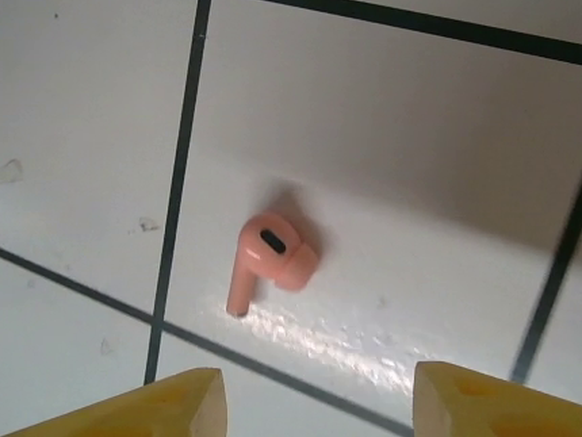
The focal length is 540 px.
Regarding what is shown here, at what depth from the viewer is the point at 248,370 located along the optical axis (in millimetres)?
157

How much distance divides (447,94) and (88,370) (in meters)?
0.146

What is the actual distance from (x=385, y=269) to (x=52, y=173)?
10.9cm

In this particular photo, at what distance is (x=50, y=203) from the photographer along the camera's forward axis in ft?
0.567

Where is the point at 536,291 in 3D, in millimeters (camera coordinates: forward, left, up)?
(120, -56, -17)

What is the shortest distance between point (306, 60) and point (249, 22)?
18mm

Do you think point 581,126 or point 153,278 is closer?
point 581,126

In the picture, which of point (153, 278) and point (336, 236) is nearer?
point (336, 236)

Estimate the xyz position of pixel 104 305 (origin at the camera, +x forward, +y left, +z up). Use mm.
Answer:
(174, 60, -28)

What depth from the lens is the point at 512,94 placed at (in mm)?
112

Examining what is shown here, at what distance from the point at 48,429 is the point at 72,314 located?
117mm

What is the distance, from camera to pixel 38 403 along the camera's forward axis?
0.198 m

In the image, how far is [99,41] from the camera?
5.95 inches

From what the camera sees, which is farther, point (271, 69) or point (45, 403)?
point (45, 403)

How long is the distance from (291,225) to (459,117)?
0.050m

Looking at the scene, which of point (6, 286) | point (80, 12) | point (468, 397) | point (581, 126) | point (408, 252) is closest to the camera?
point (468, 397)

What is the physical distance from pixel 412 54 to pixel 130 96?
8.0cm

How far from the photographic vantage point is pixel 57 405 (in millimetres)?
194

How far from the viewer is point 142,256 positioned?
16.3 cm

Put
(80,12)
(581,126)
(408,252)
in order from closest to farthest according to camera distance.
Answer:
(581,126) → (408,252) → (80,12)

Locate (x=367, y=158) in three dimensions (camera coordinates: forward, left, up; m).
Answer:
(0.128, -0.018, 0.014)

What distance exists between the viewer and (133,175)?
157mm

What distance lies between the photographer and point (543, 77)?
0.358 ft
